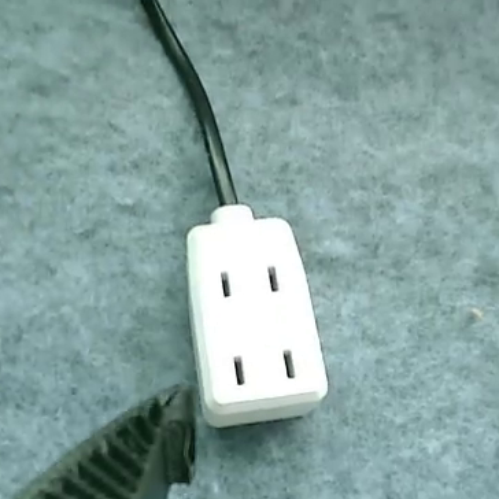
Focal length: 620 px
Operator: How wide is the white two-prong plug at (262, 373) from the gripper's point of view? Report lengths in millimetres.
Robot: 30 mm
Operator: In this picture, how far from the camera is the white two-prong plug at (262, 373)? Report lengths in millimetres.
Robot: 145 mm
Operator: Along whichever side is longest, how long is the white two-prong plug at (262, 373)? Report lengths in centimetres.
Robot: 5.8 cm
